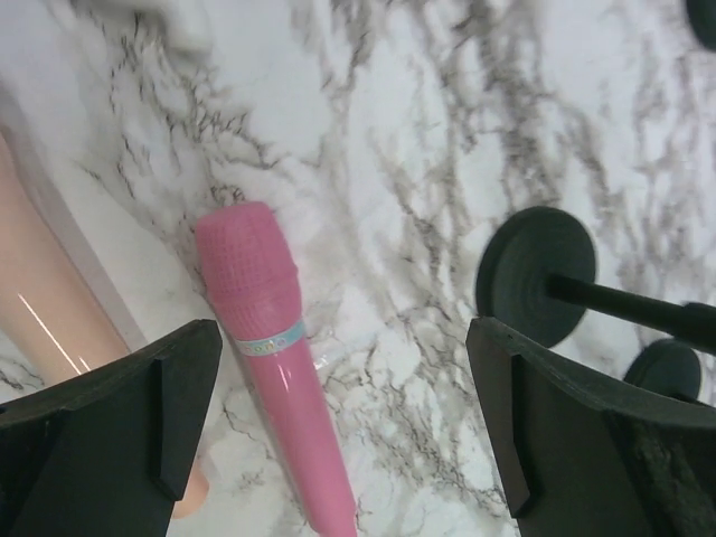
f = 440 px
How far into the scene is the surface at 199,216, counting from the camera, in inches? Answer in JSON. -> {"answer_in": 8.9}
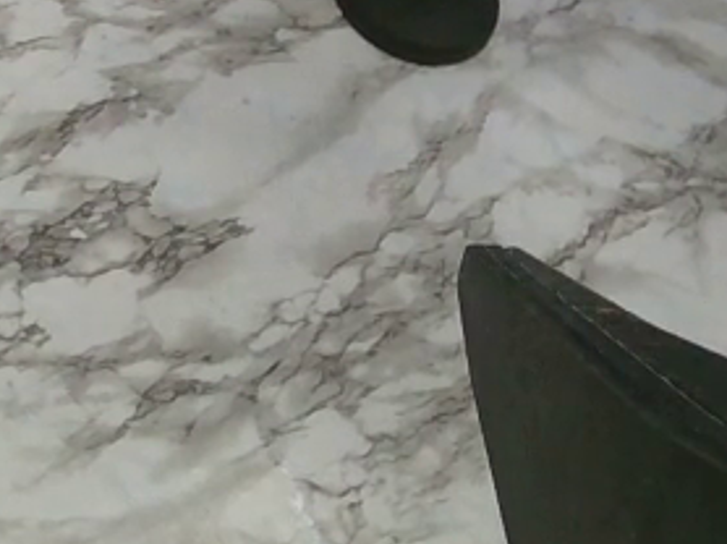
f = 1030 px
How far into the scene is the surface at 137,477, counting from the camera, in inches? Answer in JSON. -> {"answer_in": 18.5}
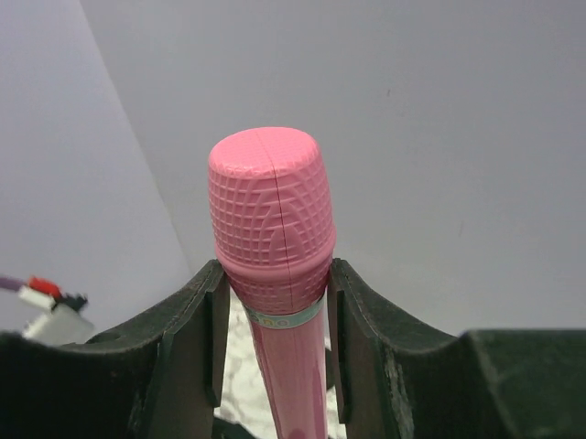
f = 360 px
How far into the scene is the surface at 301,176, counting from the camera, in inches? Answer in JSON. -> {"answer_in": 4.1}
